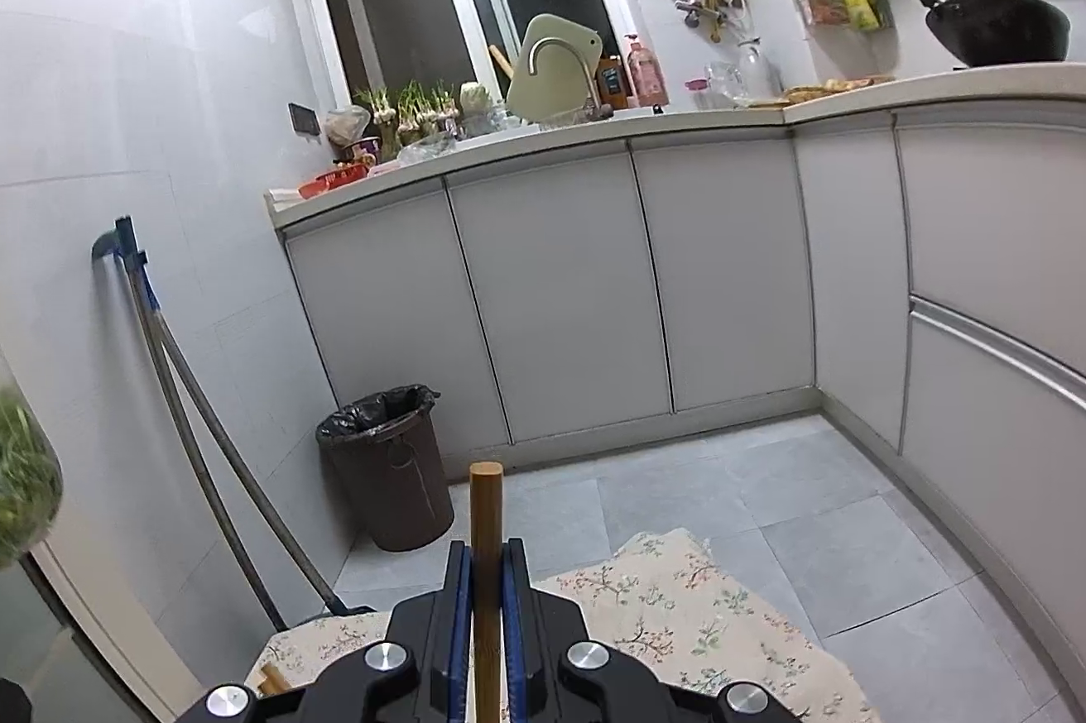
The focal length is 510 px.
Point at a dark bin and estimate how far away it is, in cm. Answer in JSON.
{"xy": [378, 440], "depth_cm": 98.0}
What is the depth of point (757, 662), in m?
0.354
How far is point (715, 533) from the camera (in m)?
0.902
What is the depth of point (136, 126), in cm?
57.9
